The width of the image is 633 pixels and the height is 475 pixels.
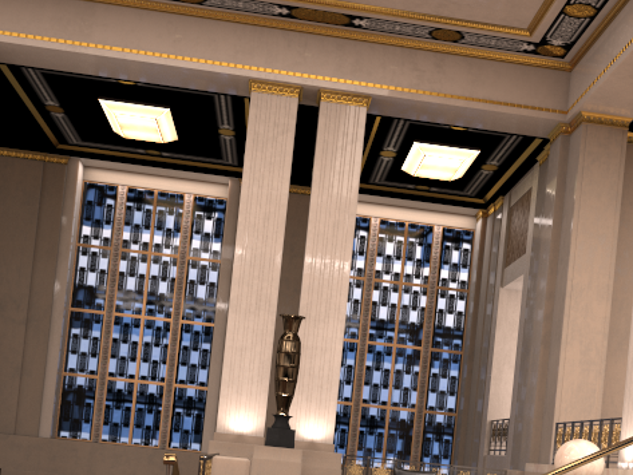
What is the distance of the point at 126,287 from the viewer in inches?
987

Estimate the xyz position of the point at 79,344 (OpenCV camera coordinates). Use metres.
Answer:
(-4.87, 2.23, 24.82)

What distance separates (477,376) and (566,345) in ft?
22.2

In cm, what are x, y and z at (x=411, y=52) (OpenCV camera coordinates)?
(144, -273, 1832)

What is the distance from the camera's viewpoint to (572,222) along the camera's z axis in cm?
1750

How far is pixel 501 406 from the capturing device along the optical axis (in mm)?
22387

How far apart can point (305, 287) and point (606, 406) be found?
195 inches

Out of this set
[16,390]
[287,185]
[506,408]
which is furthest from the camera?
[16,390]

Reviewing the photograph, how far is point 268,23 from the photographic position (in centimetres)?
1829

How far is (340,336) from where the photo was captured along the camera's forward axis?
17.7 metres

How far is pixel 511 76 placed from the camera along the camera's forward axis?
18.3 meters

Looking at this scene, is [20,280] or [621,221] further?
[20,280]

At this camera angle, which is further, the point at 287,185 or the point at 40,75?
the point at 40,75

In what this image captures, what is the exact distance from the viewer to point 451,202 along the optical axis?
24.8 m

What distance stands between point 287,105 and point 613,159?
4.93 m

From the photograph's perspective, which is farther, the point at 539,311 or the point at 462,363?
the point at 462,363

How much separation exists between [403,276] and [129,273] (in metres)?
5.73

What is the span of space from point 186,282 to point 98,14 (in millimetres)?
8080

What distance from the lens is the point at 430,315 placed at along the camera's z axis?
2522 cm

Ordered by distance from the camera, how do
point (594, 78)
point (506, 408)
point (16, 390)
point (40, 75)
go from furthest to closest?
point (16, 390) > point (506, 408) > point (40, 75) > point (594, 78)

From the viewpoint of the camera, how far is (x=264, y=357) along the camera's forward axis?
57.7 feet

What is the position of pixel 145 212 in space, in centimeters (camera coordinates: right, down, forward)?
(-353, -48, 2536)

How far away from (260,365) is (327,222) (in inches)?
93.4
